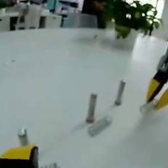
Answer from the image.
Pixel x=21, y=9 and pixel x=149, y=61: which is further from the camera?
pixel x=21, y=9
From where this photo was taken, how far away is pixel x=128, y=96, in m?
0.384
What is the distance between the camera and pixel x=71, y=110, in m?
0.314
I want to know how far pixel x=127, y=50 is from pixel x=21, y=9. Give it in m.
2.422
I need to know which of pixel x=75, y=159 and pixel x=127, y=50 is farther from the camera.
pixel x=127, y=50
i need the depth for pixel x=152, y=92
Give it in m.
0.272
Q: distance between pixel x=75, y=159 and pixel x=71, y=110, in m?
0.120
